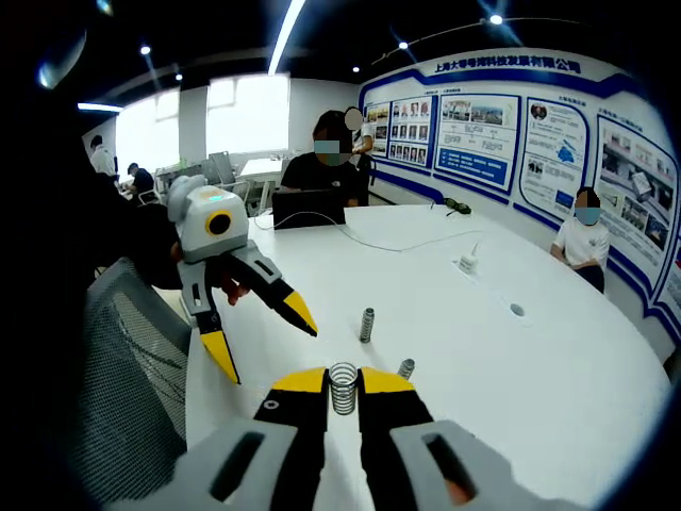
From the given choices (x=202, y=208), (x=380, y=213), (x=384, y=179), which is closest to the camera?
(x=202, y=208)

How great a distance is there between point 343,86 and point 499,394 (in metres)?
5.421

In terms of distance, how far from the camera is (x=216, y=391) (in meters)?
0.212

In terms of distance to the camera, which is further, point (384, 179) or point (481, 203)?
point (384, 179)

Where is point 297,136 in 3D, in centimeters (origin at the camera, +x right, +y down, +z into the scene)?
(-97.3, -264.6, 407.7)

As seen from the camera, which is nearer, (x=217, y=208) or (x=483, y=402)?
(x=217, y=208)

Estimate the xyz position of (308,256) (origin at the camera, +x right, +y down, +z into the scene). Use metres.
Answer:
(-0.084, -0.018, 0.521)

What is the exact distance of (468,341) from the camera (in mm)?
305

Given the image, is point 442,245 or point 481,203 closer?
point 442,245

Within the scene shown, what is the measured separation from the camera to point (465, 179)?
2.202m

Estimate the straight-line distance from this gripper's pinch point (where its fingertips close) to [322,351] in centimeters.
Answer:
17.7

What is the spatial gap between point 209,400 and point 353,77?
5.466 metres

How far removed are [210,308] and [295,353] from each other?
5.63 inches

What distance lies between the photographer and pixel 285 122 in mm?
3830

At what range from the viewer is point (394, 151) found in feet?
11.021

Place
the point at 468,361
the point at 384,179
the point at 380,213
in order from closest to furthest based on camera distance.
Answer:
the point at 468,361, the point at 380,213, the point at 384,179

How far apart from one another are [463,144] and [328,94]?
3.324m

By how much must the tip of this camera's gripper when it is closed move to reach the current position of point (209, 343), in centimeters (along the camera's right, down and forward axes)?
(-12.4, 0.9, 3.8)

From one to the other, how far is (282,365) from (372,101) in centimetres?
471.8

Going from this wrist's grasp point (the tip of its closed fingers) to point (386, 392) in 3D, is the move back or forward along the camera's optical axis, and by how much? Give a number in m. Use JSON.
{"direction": "back", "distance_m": 0.046}

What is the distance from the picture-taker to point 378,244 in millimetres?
595

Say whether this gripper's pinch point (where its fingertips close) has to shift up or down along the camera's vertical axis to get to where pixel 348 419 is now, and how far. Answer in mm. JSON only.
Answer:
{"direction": "down", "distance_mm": 111}

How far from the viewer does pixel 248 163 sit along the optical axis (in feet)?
9.831

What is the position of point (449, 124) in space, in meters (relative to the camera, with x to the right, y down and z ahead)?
(1.298, -1.716, 2.143)

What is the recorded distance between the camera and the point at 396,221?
0.759 m

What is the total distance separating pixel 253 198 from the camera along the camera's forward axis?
2.145 meters

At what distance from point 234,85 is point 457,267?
4.958 metres
